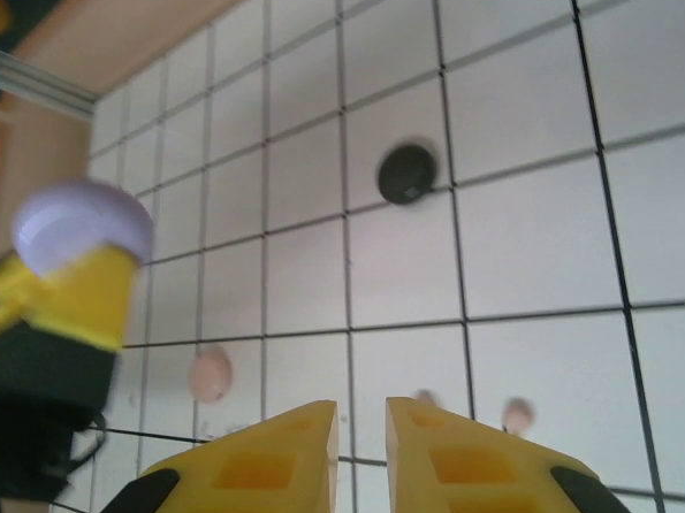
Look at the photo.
### At what distance from the camera does pixel (479, 173) appear?
That's 32.8 cm.

### At what distance from the camera does pixel (449, 128) appear?
That's 34.9 cm.

### At what distance from the camera does pixel (670, 469) appear?
That's 23.6 cm.

### At what distance from the camera does pixel (577, 293) appear?
That's 27.7 cm.

